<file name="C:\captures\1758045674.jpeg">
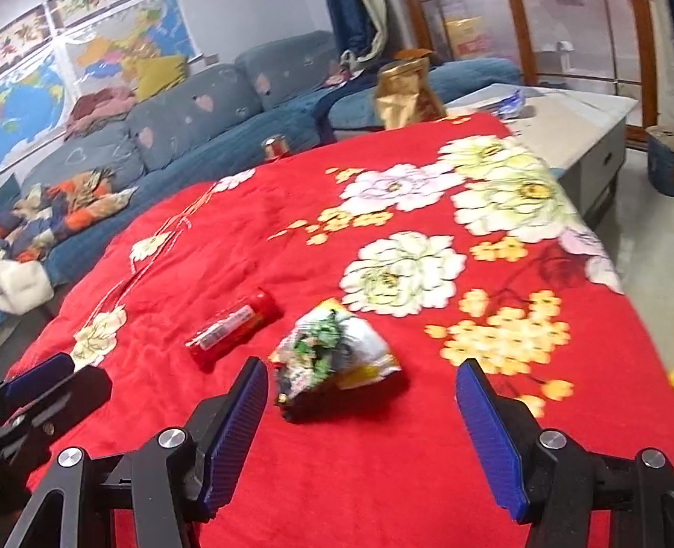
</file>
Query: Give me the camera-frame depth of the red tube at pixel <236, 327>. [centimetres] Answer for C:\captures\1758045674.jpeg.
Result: about 32.4 cm
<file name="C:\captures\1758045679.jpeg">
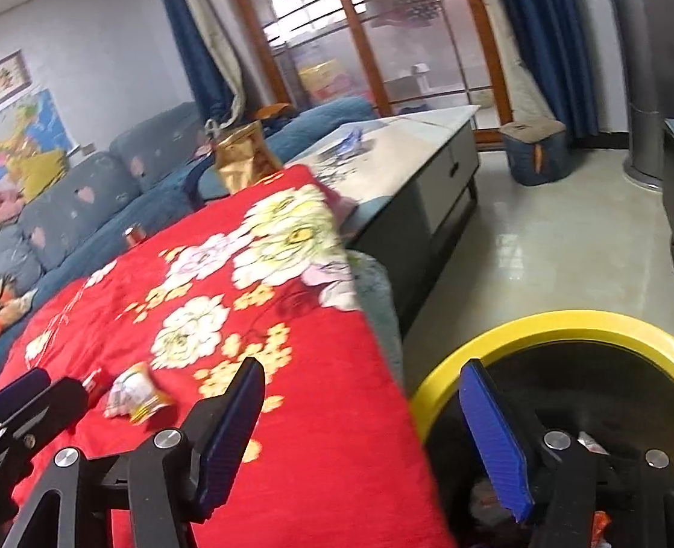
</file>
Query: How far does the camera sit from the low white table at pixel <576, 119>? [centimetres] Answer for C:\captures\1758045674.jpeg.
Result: about 90.8 cm
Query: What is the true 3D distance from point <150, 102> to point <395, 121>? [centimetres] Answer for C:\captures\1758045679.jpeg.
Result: about 262.4 cm
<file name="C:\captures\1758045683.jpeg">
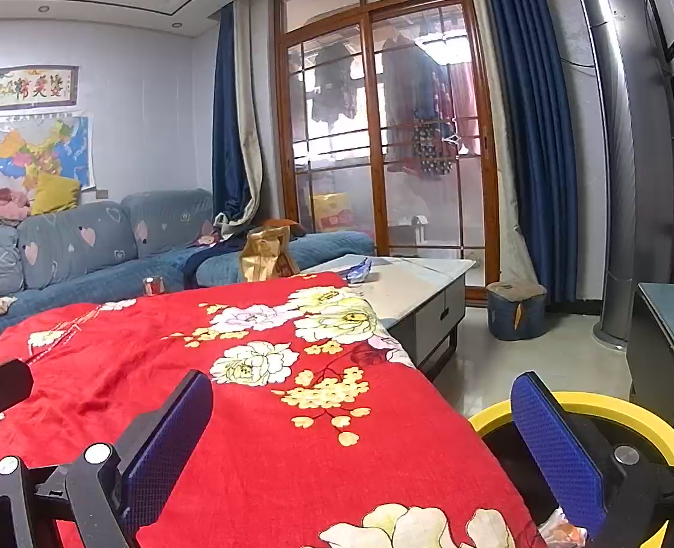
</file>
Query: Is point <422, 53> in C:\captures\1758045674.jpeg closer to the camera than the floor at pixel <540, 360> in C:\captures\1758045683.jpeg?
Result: no
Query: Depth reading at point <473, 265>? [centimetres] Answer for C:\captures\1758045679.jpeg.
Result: about 123.0 cm
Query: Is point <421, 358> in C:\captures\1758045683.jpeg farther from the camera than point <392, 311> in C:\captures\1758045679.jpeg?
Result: yes
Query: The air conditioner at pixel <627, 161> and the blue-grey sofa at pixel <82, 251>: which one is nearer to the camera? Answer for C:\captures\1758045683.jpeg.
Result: the air conditioner
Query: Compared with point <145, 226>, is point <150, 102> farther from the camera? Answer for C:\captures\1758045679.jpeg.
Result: yes
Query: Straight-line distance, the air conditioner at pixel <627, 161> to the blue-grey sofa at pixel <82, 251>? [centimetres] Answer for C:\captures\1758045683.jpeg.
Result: about 333.6 cm
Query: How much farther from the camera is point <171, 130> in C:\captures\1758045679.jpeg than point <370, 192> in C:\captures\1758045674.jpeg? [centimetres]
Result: 223.9 cm
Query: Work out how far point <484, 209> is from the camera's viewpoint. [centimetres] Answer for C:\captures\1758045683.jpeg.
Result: about 222.6 cm
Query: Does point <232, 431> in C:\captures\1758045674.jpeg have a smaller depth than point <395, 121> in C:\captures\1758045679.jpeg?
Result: yes
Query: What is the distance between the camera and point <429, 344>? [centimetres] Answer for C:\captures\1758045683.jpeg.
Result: about 132.0 cm
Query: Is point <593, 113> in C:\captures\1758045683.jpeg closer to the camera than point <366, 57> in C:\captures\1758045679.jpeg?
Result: yes
